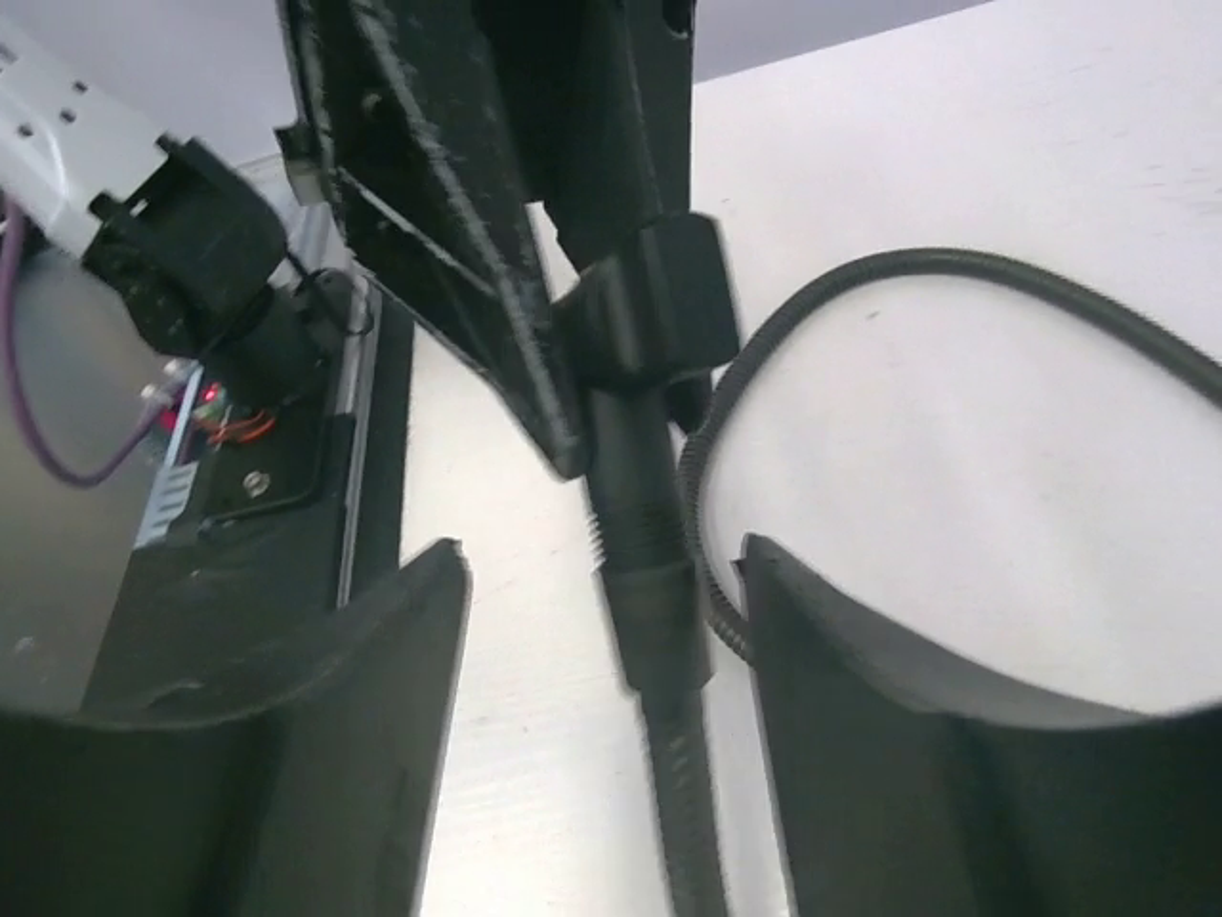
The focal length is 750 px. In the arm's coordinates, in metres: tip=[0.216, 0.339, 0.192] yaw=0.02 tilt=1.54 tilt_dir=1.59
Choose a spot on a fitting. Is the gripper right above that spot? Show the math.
Fitting: pixel (659, 308)
Where the gripper would land: (605, 556)
Error right in the image ≈ 0.019 m
Error up in the image ≈ 0.017 m
Image right, in the arm's axes = (cos(yaw), sin(yaw)) = (cos(0.02), sin(0.02)) = (1.000, 0.020)
Image up, in the arm's axes = (-sin(yaw), cos(yaw)) = (-0.020, 1.000)
Move = error right × image right + error up × image up = 0.019 × (1.000, 0.020) + 0.017 × (-0.020, 1.000) = (0.019, 0.017) m
Target = tip + move = (0.216, 0.339) + (0.019, 0.017) = (0.235, 0.356) m
Length of the move = √(0.019² + 0.017²) = 0.025 m
Lined up (within 0.02 m)? 0.025 ≥ 0.02, so no
